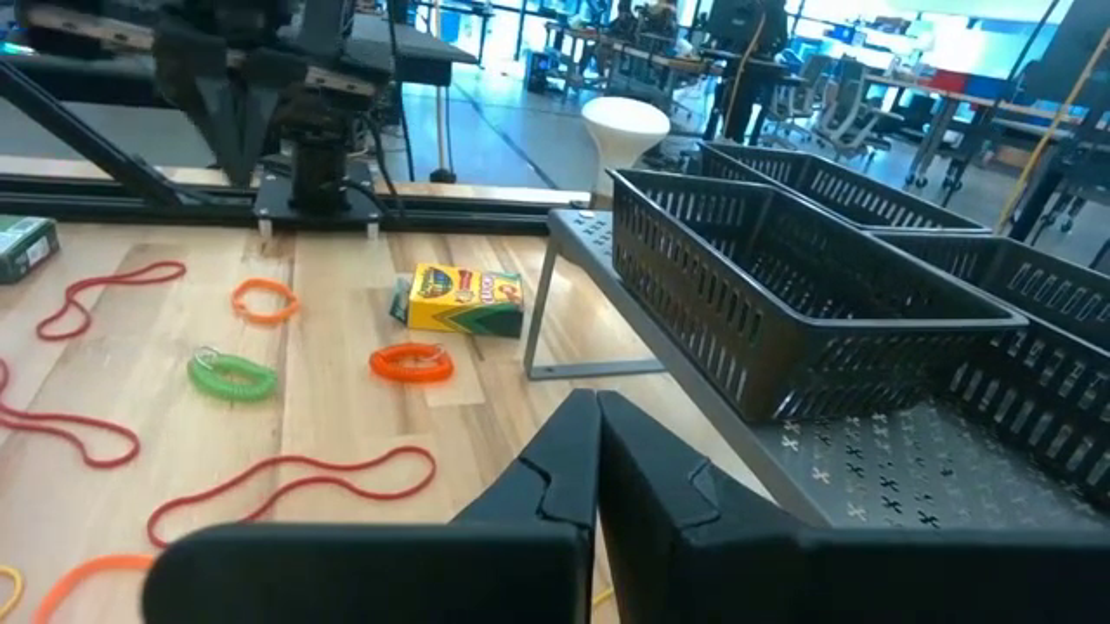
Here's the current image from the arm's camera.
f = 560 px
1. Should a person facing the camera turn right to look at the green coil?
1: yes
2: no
1: yes
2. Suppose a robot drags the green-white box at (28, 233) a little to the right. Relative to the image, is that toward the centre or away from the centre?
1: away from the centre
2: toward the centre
2: toward the centre
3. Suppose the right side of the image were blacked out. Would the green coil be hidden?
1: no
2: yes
1: no
